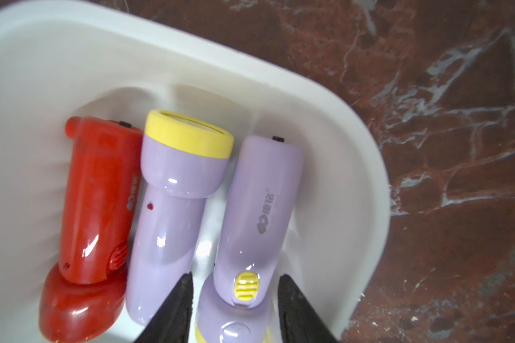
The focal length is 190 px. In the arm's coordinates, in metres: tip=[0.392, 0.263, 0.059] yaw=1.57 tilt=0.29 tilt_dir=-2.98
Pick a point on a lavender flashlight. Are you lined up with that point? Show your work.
Lavender flashlight: at (186, 148)
Where the gripper would land: (235, 272)
Error right in the image ≈ -0.021 m
Error up in the image ≈ 0.061 m
Image right, in the arm's axes = (cos(yaw), sin(yaw)) = (cos(1.57), sin(1.57)) = (0.001, 1.000)
Image up, in the arm's axes = (-sin(yaw), cos(yaw)) = (-1.000, 0.001)
Move = error right · image right + error up · image up = -0.021 · (0.001, 1.000) + 0.061 · (-1.000, 0.001) = (-0.061, -0.021) m
Goal = tip + move = (0.392, 0.263) + (-0.061, -0.021) = (0.331, 0.242) m
Length of the move = √((-0.061)² + (-0.021)²) = 0.065 m
Lined up (within 0.02 m)? 0.065 ≥ 0.02, so no
